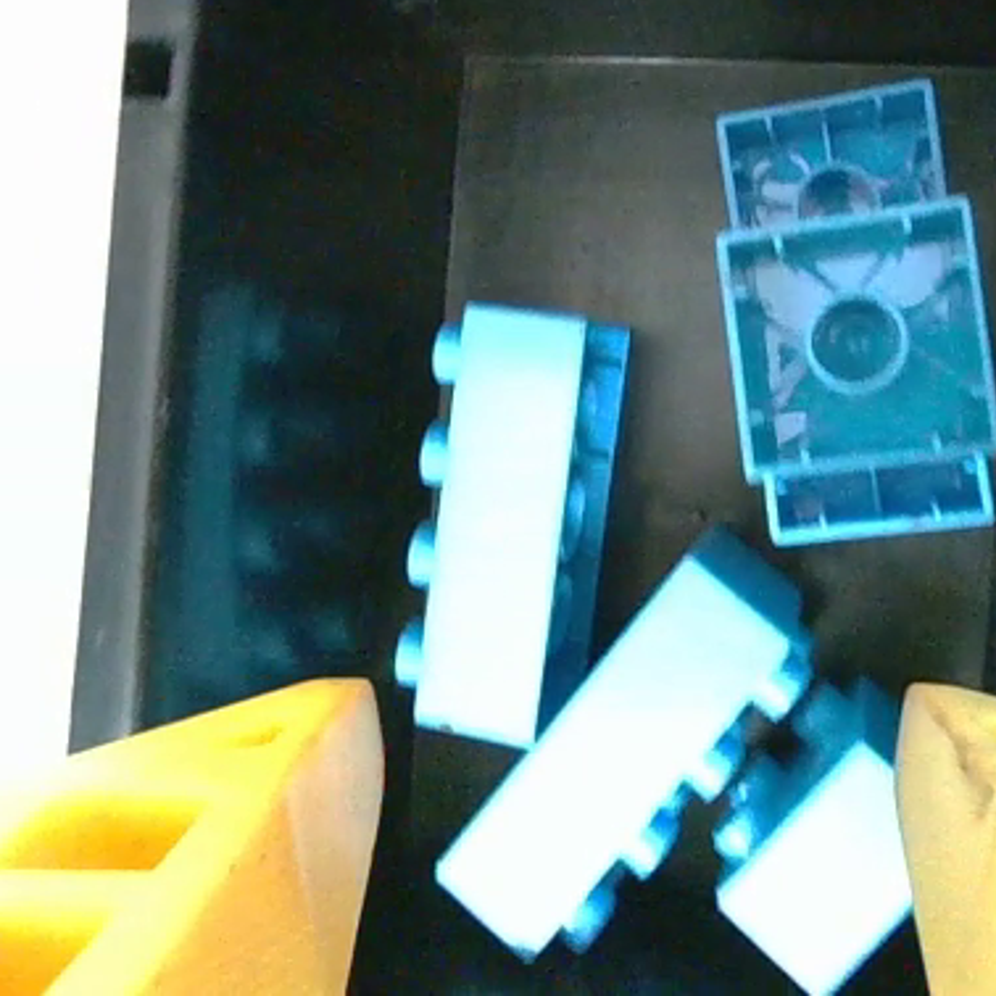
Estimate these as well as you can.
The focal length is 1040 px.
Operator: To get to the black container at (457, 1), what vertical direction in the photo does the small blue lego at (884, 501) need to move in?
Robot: up
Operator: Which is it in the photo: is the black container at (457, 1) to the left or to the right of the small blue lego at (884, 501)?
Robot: left
